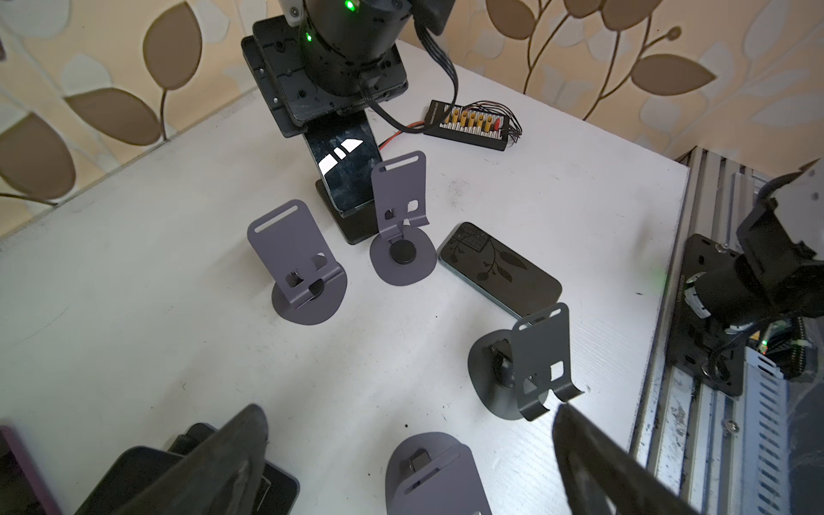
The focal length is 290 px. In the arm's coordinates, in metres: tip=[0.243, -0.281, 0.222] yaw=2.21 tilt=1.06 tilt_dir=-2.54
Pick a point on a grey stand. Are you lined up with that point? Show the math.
Grey stand: pixel (287, 242)
Spot straight below the gripper: (397, 447)
Offset right in the picture: about -0.106 m
Offset up in the picture: about 0.146 m
Picture right, in the arm's axes = (cos(yaw), sin(yaw)) = (cos(2.21), sin(2.21)) = (-0.597, 0.803)
Picture up, in the arm's axes = (-sin(yaw), cos(yaw)) = (-0.803, -0.597)
Move = offset right * picture right + offset up * picture up = -0.106 * (-0.597, 0.803) + 0.146 * (-0.803, -0.597) = (-0.054, -0.172) m
Goal = tip + move = (0.243, -0.281) + (-0.054, -0.172) = (0.189, -0.453) m
Length of the move = sqrt((-0.054)^2 + (-0.172)^2) = 0.180 m
Lined up (within 0.02 m)? 0.180 >= 0.02, so no
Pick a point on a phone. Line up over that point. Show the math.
Phone: pixel (519, 286)
Spot straight below the gripper: (397, 447)
Offset right in the picture: about 0.145 m
Offset up in the picture: about 0.154 m
Picture right, in the arm's axes = (cos(yaw), sin(yaw)) = (cos(2.21), sin(2.21)) = (-0.597, 0.803)
Picture up, in the arm's axes = (-sin(yaw), cos(yaw)) = (-0.803, -0.597)
Move = offset right * picture right + offset up * picture up = 0.145 * (-0.597, 0.803) + 0.154 * (-0.803, -0.597) = (-0.210, 0.024) m
Goal = tip + move = (0.243, -0.281) + (-0.210, 0.024) = (0.033, -0.257) m
Length of the move = sqrt((-0.210)^2 + 0.024^2) = 0.211 m
Lined up before the move (within 0.02 m)? 0.211 >= 0.02, so no
